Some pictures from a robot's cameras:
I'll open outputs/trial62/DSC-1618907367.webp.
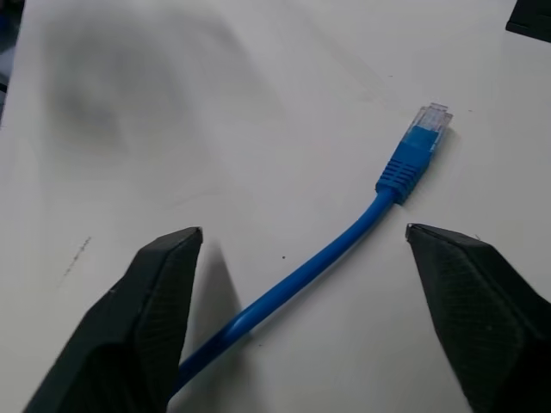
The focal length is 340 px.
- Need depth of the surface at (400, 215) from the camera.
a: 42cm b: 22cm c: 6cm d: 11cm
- d: 11cm
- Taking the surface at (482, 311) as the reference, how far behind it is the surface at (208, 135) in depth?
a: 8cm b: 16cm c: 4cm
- a: 8cm
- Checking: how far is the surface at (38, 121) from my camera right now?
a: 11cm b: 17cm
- b: 17cm
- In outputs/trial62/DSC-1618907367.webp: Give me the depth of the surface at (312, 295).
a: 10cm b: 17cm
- a: 10cm
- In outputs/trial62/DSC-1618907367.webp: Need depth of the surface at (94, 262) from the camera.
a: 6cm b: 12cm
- b: 12cm
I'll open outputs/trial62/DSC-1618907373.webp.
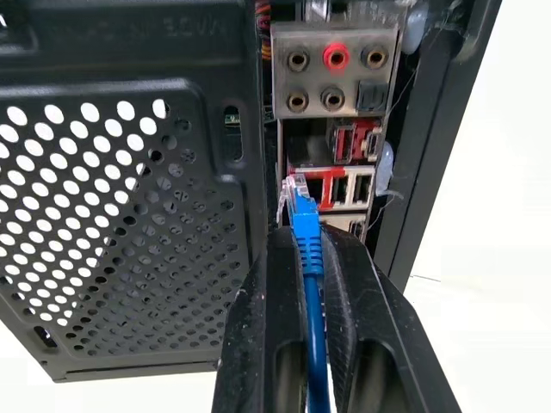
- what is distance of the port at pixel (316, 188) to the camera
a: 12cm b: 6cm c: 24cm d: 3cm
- a: 12cm
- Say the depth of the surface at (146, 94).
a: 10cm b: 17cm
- a: 10cm
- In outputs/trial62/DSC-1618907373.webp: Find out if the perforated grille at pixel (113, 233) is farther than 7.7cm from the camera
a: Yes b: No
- a: Yes
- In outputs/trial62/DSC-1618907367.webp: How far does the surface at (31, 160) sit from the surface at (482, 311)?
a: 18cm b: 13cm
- a: 18cm
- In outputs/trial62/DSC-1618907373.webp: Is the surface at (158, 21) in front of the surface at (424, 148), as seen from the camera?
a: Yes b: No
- a: Yes
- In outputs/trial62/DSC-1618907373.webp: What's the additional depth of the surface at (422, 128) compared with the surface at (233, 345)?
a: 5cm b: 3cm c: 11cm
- a: 5cm
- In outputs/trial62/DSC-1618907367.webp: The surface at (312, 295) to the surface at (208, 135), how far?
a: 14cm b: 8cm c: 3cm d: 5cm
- b: 8cm
